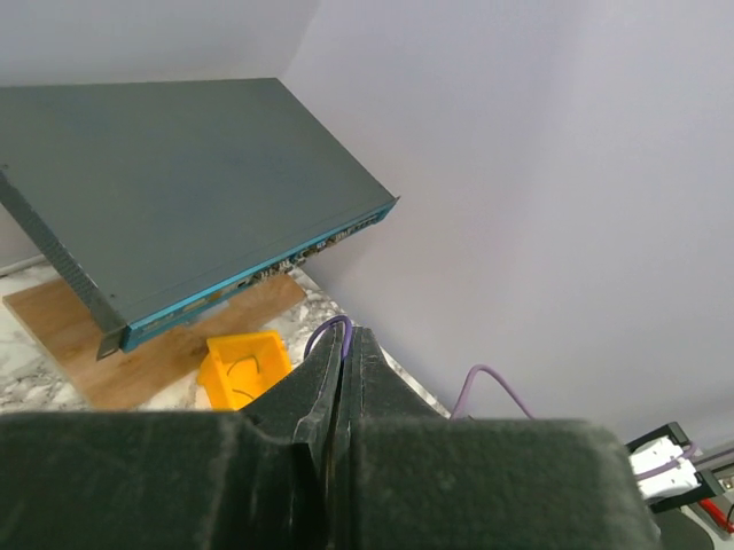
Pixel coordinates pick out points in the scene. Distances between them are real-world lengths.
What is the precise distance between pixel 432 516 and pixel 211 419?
17 mm

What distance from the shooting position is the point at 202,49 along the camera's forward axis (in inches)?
24.26

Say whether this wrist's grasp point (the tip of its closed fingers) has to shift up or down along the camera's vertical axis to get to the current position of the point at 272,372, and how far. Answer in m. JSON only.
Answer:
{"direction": "down", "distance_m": 0.132}

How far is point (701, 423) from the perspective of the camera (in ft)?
2.550

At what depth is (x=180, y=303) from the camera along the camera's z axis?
39.7cm

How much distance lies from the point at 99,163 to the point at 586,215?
675mm

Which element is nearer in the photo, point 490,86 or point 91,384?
point 91,384

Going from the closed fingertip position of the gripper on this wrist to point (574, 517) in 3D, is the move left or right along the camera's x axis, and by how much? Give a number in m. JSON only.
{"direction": "right", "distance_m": 0.020}

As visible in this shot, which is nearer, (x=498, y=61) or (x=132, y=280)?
(x=132, y=280)

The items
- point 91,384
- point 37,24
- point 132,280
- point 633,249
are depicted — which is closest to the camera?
point 132,280

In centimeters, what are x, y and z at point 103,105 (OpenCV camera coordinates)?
(-29.3, -19.2, 48.8)

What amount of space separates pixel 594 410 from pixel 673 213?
399mm

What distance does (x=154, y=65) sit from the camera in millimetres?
569

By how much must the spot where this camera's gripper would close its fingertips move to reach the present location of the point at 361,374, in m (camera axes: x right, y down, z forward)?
(0.005, 0.002, -0.051)

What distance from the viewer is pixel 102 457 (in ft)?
0.102

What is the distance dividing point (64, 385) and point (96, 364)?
0.043 meters

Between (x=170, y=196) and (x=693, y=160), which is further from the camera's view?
(x=693, y=160)

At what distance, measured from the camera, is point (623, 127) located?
0.646m

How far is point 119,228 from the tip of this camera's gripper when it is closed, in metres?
0.349

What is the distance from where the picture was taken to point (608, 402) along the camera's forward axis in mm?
836

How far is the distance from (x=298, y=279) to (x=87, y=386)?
0.458 metres

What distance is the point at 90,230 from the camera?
0.391m

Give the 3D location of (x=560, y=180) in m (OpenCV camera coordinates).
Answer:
(0.303, -0.159, 0.712)

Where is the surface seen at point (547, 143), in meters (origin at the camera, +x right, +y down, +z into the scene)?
(0.278, -0.214, 0.699)

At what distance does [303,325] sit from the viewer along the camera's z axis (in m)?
0.883

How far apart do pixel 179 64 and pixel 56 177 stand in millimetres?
280

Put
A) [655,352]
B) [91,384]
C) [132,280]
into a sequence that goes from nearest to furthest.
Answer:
[132,280], [91,384], [655,352]
